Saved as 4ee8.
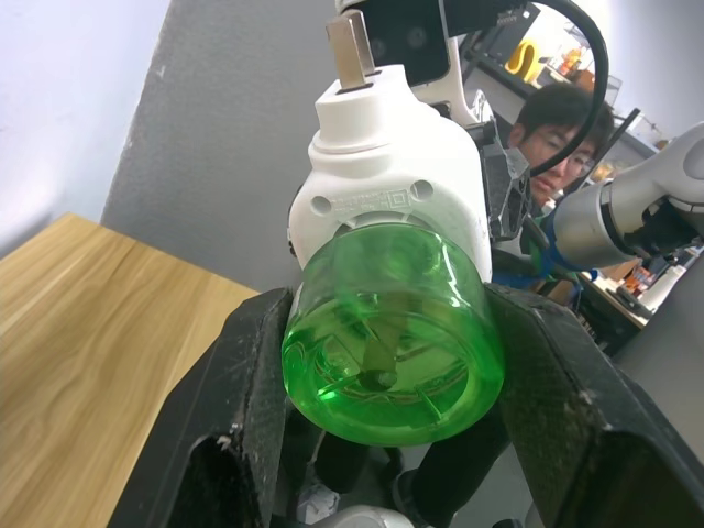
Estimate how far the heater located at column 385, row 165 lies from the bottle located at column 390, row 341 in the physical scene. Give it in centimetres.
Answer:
4.3 centimeters.
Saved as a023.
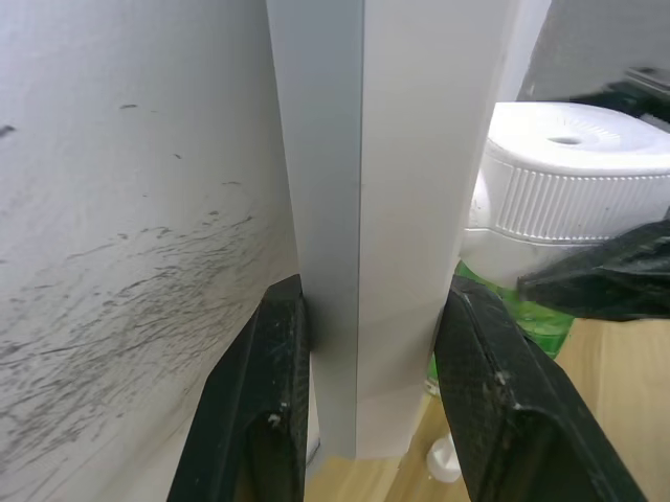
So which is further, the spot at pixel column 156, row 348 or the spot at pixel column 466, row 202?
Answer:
The spot at pixel column 156, row 348.
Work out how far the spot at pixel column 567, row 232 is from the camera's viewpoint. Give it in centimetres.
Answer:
10.1 centimeters.
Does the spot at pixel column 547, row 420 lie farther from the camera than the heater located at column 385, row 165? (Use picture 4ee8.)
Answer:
Nope.
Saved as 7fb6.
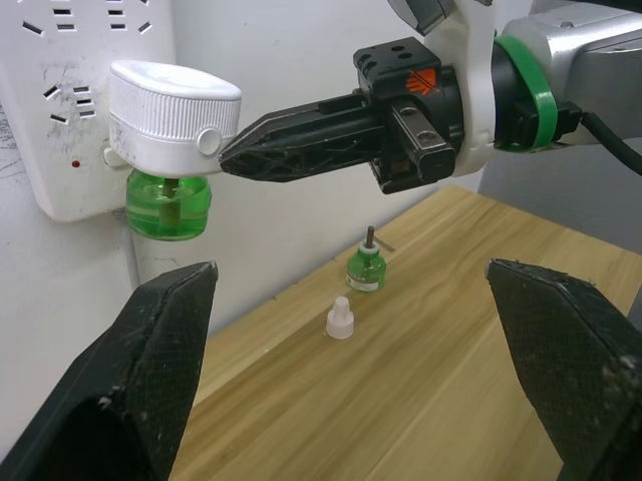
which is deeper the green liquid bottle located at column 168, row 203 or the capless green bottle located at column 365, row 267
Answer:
The capless green bottle.
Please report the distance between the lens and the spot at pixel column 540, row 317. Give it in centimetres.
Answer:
8.0 centimeters.
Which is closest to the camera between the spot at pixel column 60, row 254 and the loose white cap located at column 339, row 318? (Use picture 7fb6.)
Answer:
The spot at pixel column 60, row 254.
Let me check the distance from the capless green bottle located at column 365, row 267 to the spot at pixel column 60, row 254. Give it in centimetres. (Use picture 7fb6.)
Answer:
30.3 centimeters.
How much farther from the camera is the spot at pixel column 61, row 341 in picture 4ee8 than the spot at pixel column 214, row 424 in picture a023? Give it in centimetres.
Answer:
33.5 centimeters.
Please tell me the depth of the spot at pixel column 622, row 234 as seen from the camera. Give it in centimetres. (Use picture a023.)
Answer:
10.1 centimeters.
